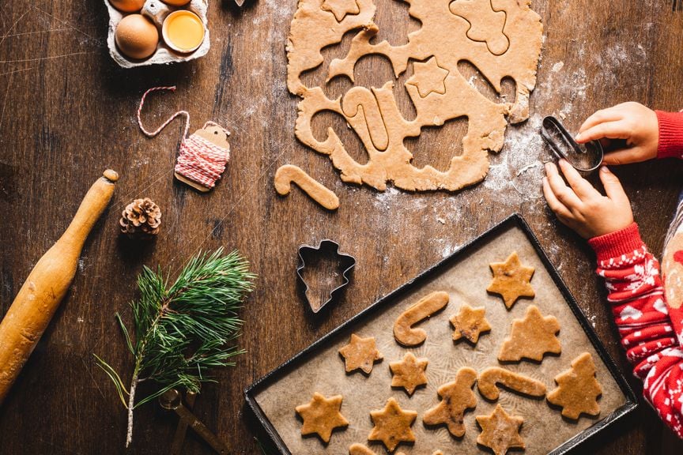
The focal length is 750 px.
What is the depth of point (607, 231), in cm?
74.8
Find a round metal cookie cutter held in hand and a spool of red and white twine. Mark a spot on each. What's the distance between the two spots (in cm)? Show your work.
Round metal cookie cutter held in hand: at (571, 146), depth ≈ 76.5 cm
Spool of red and white twine: at (193, 149), depth ≈ 75.3 cm
Gap in the image plane ≈ 38.2 cm
Depth gap = 76.5 - 75.3 = 1.2 cm
Straight-line distance = √(gap in the image plane² + depth gap²) = √(38.2² + 1.2²) = 38.2 cm
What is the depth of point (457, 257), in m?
0.76
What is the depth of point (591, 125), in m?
0.76
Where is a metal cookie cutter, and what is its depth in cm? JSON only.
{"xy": [324, 253], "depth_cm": 76.6}
